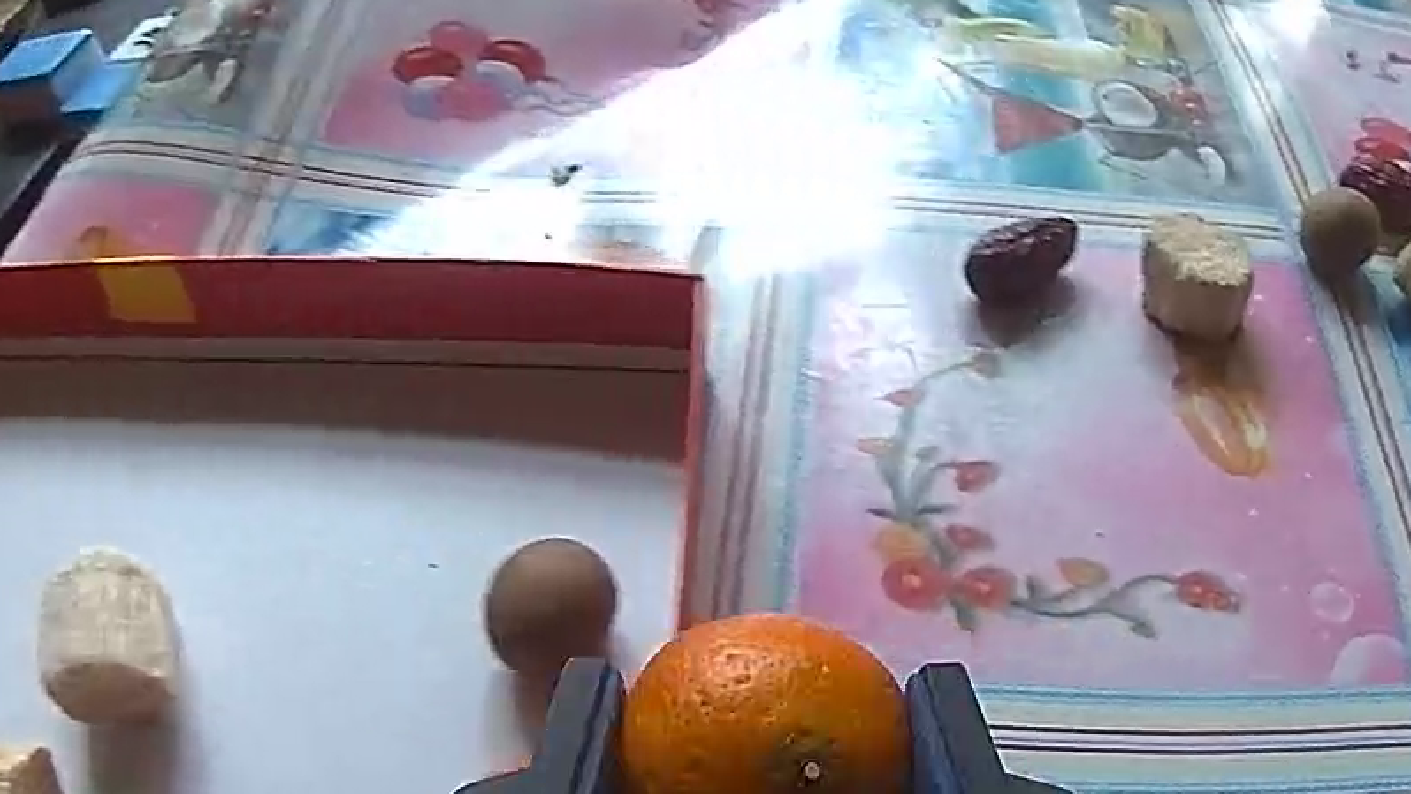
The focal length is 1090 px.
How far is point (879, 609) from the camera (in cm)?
20.7
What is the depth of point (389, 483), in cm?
22.0
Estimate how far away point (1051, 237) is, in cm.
25.2
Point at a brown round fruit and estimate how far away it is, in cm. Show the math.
Location: (552, 596)
Edge pixels: (490, 641), (611, 572)
Apparent span = sqrt((611 - 490)^2 + (641 - 572)^2) = 139 px
Physical span: about 2.5 cm
Depth = focal length * physical span / apparent span = 1090 * 2.5 / 139 = 19.6 cm
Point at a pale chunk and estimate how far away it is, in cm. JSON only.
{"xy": [110, 660], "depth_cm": 16.2}
